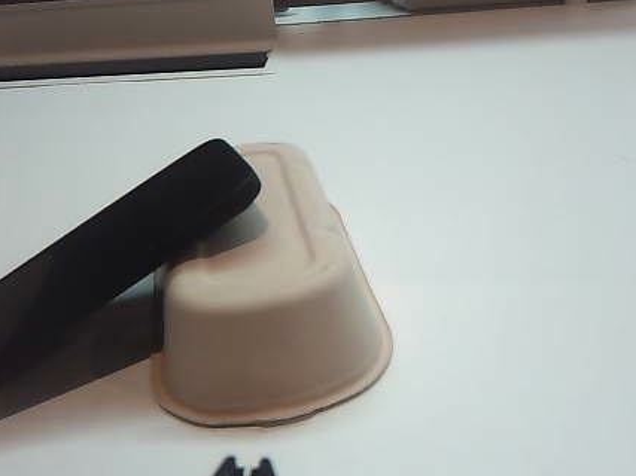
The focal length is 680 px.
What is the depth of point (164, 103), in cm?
61.0
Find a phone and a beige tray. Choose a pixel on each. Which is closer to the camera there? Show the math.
Phone: at (103, 264), depth ≈ 30.9 cm
Beige tray: at (274, 314), depth ≈ 27.9 cm
Depths: 27.9 < 30.9
Closer to the camera: beige tray
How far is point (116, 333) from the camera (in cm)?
34.8
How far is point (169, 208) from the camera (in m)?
0.32
